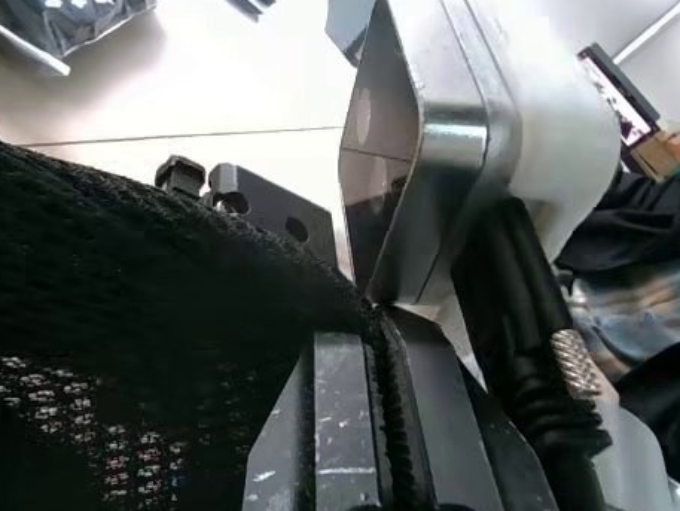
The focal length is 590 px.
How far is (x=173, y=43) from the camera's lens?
424mm

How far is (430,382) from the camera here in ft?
0.231

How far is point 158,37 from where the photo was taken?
1.353 ft

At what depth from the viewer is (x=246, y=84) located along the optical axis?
467 mm

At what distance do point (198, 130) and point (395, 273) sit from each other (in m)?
0.314

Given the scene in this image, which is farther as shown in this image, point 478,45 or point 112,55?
point 112,55

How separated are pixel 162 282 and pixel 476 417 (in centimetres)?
4.9

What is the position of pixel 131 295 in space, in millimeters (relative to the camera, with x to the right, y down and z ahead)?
(-31, 6, 86)

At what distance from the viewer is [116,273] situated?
0.085 meters

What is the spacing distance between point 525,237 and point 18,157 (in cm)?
7.5

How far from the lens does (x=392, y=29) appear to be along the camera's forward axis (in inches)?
4.10

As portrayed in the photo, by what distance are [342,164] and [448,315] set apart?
1.71 inches

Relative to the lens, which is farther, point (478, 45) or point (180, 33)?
point (180, 33)

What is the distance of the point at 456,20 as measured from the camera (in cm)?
10.5

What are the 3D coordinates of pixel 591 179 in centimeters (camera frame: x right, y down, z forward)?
(4.4, -1.3, 10.5)

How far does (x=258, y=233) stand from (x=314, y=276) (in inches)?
0.47

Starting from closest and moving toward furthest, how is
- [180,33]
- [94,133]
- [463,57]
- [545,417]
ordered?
[545,417] → [463,57] → [94,133] → [180,33]

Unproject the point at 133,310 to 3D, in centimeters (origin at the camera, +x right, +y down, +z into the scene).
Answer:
(-3.1, 0.8, 8.7)

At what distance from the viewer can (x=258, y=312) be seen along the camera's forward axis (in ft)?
0.305

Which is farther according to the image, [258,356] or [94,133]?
[94,133]

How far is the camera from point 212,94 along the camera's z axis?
0.421m

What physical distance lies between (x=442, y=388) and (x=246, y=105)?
0.408m

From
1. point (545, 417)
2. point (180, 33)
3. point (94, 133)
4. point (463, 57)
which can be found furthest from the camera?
point (180, 33)
